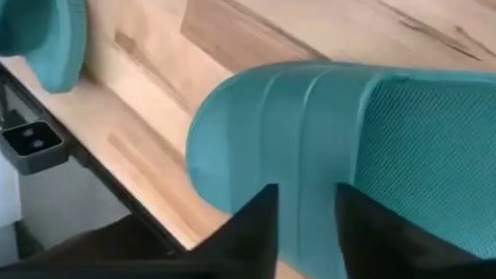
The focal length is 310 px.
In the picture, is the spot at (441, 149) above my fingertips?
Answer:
yes
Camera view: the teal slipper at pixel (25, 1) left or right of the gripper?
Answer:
left
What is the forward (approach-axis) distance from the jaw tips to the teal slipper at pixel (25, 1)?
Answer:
approx. 17.4 centimeters
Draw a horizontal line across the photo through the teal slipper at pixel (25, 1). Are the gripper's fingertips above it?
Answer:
no
